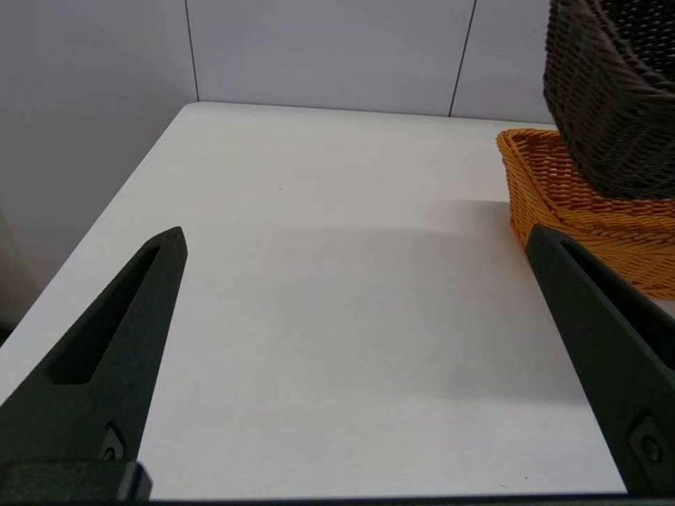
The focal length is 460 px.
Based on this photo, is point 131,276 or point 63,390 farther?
point 131,276

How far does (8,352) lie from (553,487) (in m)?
0.38

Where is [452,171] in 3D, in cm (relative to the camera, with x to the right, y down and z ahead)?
(14.8, -10.5, 59.1)

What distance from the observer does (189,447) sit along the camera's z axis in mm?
279

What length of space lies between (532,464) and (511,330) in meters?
0.12

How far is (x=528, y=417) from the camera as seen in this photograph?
317 millimetres

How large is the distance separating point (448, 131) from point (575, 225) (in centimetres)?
36.7

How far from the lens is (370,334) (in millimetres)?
364

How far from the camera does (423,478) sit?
0.908ft

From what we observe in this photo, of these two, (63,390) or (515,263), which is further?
(515,263)

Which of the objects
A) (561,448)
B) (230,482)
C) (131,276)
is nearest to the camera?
(131,276)

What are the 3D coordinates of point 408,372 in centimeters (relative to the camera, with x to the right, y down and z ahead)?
(5.3, 8.9, 33.9)

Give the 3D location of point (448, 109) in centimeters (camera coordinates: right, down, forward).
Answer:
(17.7, -22.7, 72.6)

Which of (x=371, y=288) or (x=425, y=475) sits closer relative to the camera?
(x=425, y=475)

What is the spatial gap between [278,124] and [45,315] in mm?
417

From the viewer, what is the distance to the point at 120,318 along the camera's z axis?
0.09m

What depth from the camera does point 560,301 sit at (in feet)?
0.35

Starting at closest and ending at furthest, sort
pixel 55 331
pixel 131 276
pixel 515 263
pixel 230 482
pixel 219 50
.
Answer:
pixel 131 276 < pixel 230 482 < pixel 55 331 < pixel 515 263 < pixel 219 50

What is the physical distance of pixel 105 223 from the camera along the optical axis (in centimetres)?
44.6

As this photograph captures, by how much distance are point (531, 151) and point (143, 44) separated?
55.7cm

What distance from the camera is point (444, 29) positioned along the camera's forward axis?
646 millimetres

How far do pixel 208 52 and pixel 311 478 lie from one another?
0.61 m

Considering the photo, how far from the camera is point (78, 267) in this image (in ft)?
1.28
